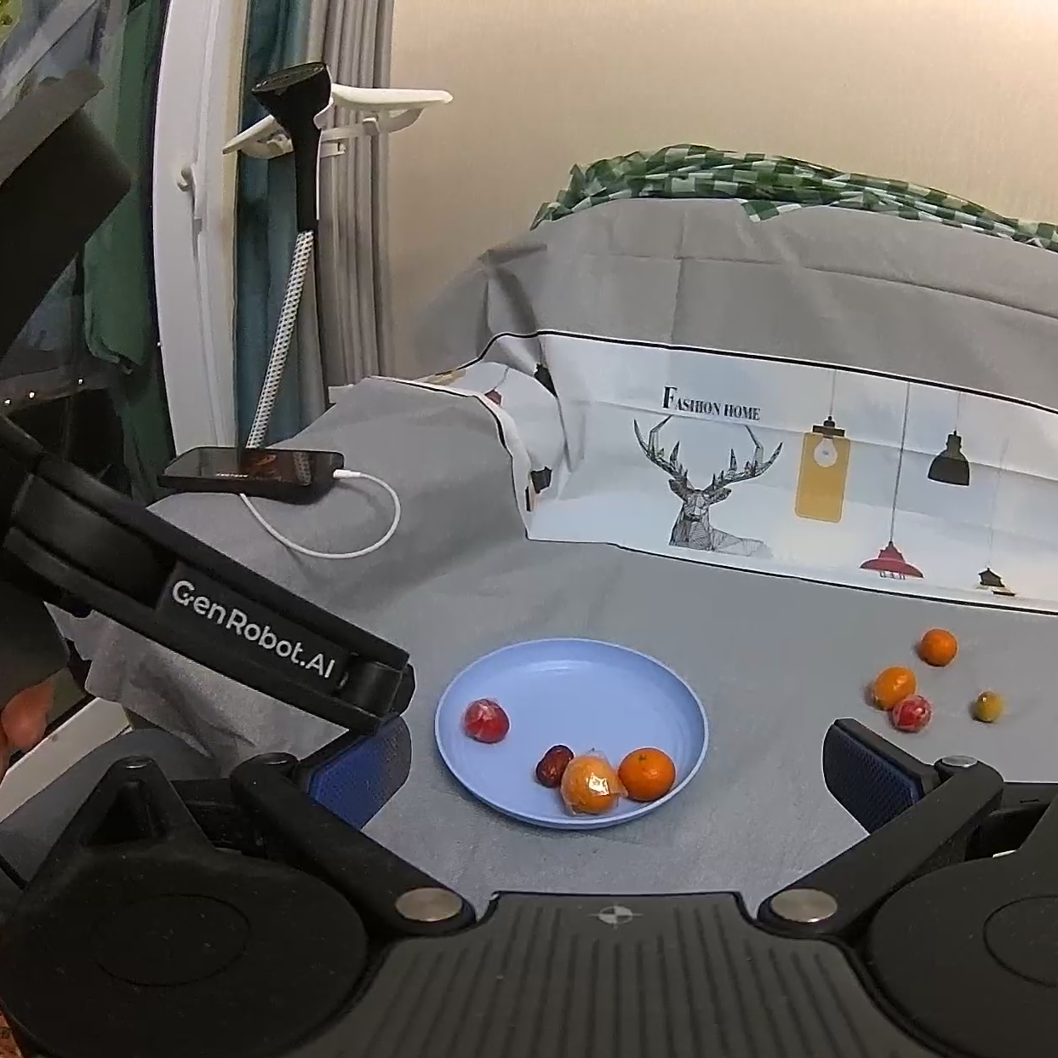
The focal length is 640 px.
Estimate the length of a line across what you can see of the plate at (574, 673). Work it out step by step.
True size: about 20.0 cm
Edges: (434, 734), (708, 734)
Size in the image = 708 - 434 = 274 px
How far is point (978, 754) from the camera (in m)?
0.455
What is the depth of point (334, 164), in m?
0.746
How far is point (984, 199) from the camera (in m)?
0.726
